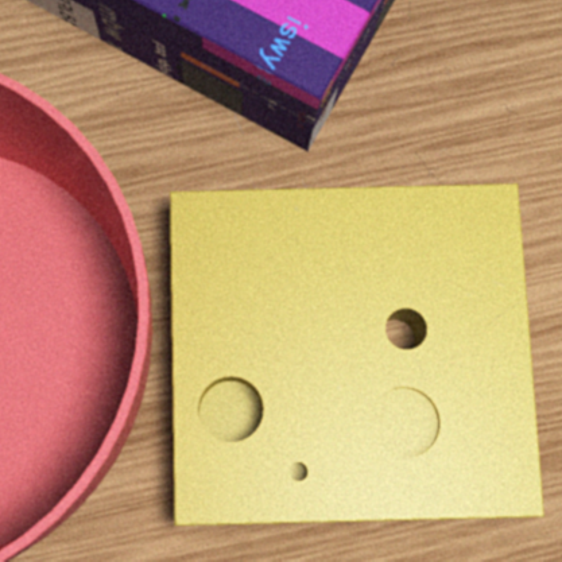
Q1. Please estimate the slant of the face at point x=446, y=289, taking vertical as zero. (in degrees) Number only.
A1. 90

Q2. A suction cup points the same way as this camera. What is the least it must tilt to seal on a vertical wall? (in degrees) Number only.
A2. 79

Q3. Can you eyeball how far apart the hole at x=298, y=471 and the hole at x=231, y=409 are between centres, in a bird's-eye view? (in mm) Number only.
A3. 31

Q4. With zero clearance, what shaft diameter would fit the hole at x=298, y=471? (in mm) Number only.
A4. 6

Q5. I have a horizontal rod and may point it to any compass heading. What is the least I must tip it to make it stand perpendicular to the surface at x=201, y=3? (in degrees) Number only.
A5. 90

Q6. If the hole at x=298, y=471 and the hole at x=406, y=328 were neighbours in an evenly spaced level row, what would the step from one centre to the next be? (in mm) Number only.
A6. 61

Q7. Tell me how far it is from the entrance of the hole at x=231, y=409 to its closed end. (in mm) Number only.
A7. 17

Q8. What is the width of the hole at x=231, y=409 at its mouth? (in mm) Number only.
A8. 22

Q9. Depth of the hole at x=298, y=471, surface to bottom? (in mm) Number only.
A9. 12

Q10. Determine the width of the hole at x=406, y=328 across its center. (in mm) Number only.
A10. 15

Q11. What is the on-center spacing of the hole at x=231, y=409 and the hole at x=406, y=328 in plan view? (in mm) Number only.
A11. 66

